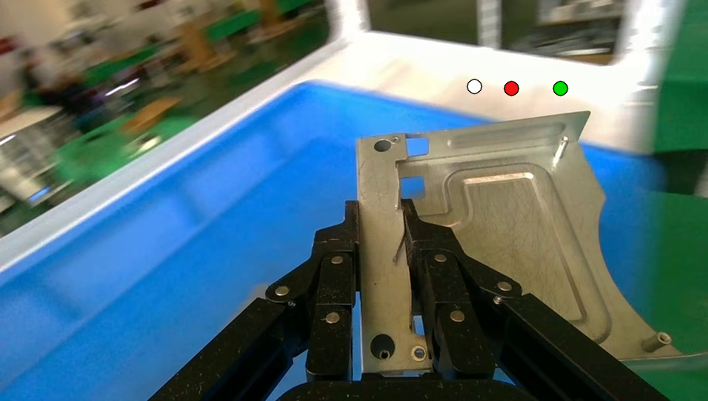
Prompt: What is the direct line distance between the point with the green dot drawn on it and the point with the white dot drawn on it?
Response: around 12.1 cm

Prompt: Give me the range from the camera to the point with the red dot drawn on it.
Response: around 54.7 cm

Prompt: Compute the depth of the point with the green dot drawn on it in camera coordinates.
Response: around 53.2 cm

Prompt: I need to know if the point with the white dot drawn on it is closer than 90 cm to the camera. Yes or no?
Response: yes

